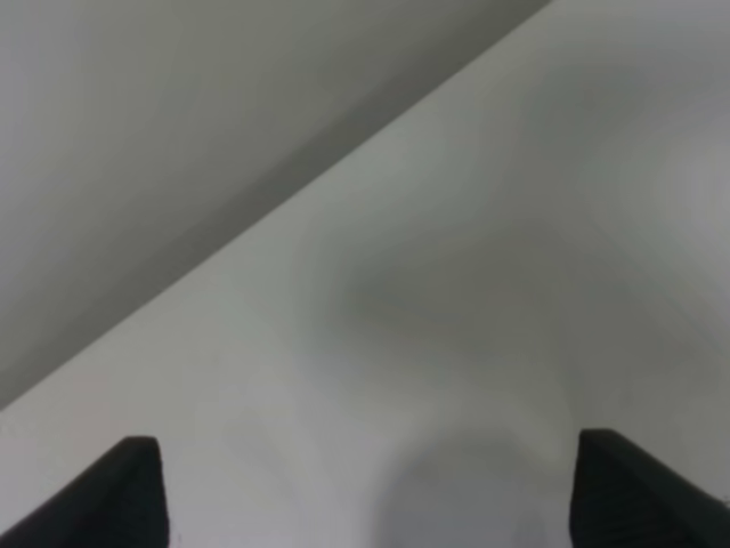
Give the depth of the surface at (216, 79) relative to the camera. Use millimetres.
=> Maybe 308 mm.
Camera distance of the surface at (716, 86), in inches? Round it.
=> The camera is 10 in from the surface at (716, 86).
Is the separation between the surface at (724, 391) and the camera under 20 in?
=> yes
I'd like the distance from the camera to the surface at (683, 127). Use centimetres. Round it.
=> About 26 cm.
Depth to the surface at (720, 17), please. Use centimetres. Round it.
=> That's 27 cm.
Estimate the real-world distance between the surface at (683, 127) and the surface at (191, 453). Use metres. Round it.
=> Approximately 0.24 m.
